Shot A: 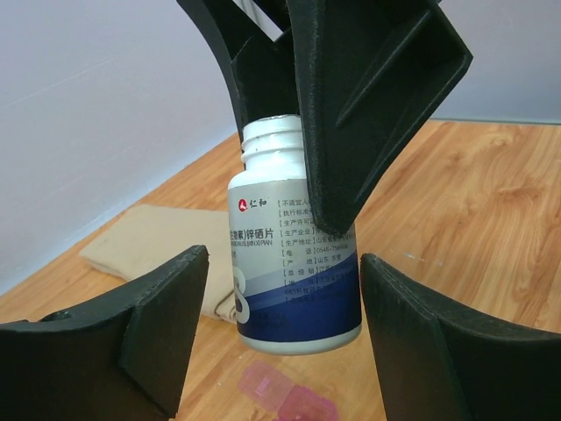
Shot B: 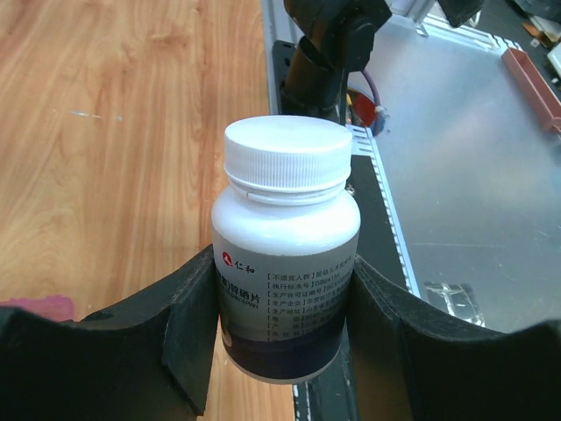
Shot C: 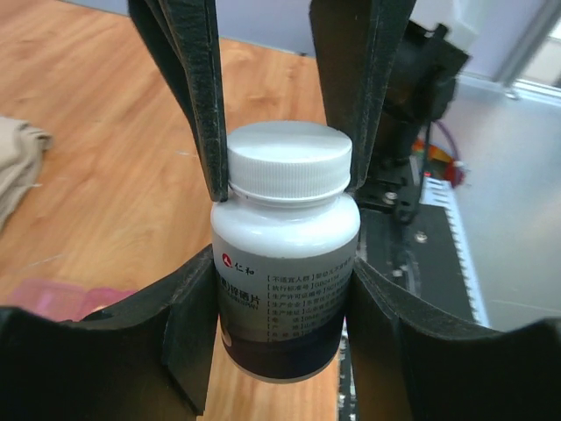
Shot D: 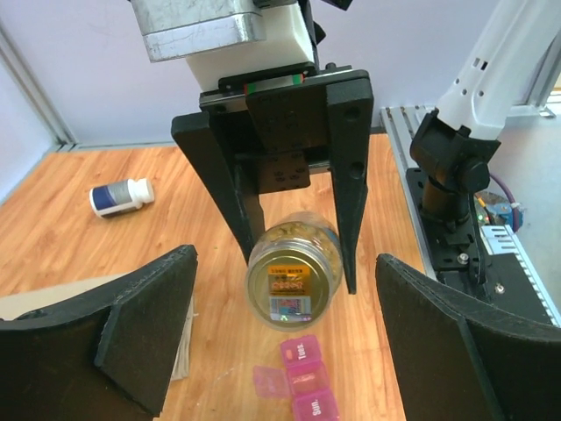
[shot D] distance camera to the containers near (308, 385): 33.7 centimetres.
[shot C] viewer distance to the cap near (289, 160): 8.7 centimetres.
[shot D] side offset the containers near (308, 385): Right by 2.3 centimetres.
